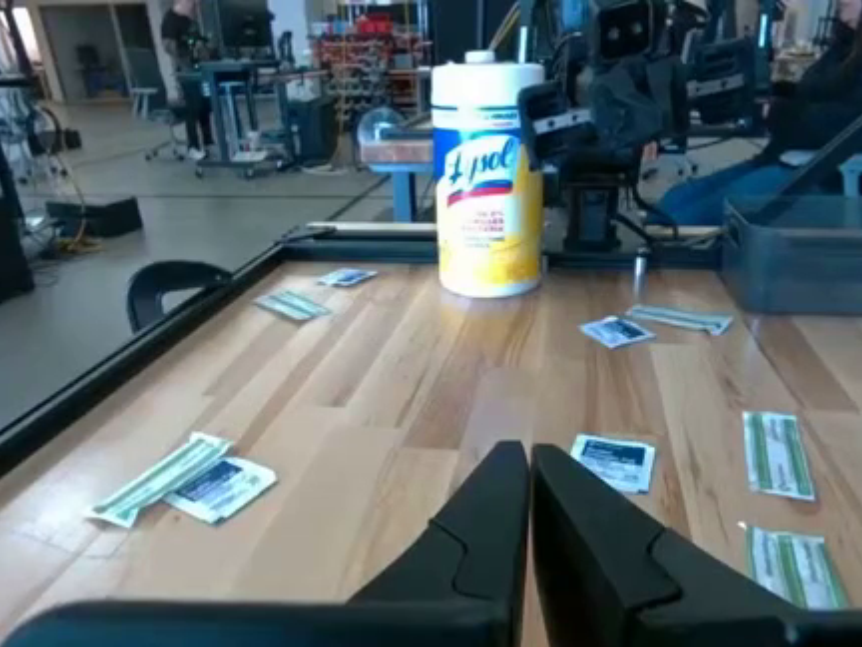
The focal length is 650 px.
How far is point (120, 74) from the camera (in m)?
4.742
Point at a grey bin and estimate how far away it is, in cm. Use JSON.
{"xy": [825, 256], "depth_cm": 55.4}
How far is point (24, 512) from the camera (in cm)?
36.5
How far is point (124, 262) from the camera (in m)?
3.452
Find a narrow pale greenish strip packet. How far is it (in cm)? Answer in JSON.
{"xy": [789, 566], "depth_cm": 31.3}
